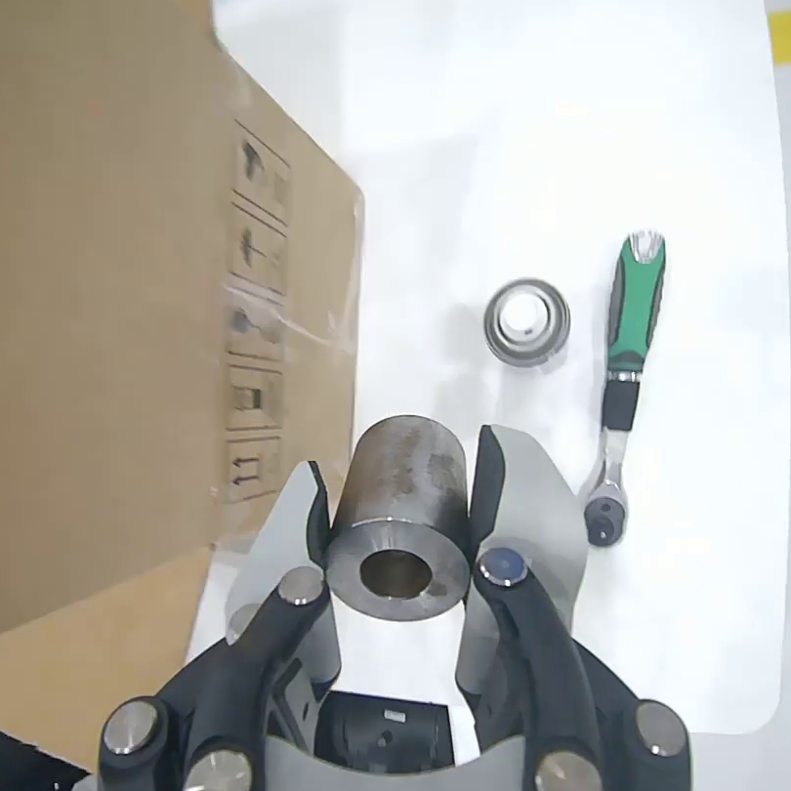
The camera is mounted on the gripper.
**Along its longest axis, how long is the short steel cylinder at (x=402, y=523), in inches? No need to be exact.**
2 in

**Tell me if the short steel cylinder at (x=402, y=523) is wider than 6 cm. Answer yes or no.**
no

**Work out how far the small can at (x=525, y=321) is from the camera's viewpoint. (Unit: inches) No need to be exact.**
9 in

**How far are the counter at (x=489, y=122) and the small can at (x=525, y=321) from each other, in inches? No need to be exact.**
8 in

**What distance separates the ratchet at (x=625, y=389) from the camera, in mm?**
301 mm

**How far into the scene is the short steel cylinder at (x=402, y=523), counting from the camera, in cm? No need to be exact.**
10 cm

